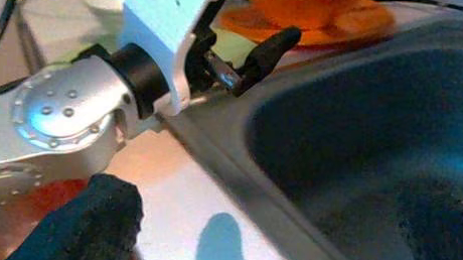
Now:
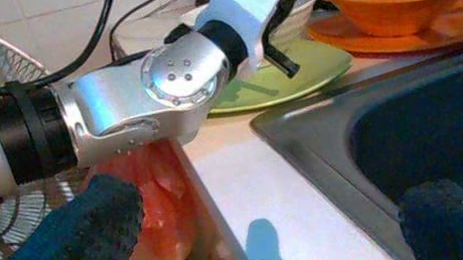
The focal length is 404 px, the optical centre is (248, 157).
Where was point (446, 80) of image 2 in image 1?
[342, 73]
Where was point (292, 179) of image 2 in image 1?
[187, 165]
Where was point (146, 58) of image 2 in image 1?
moved
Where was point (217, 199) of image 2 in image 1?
hidden
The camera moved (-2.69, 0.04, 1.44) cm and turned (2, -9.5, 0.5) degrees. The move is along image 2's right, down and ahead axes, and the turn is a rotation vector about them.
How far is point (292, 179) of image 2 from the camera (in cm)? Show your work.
Same point in image 1: (187, 165)
Lens distortion: small
Corrected for the turn = (187, 165) rotated by (-2, 9.5, -0.5) degrees = (255, 179)
Shift in x = 255 - 292 = -37 px
Pixels from centre = 255 - 248 = 7 px
Depth = (focal length · move right - pixels from centre · move ahead) / shift = (404 · (-2.69) - 7 · 1.44) / (-37) = (-1086.76 - 10.08) / (-37) = -1096.84 / (-37) = 29.6 cm
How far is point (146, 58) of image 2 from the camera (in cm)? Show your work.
Same point in image 1: it moved, so can't triangulate
Depth by eye ≈ 28.0 cm
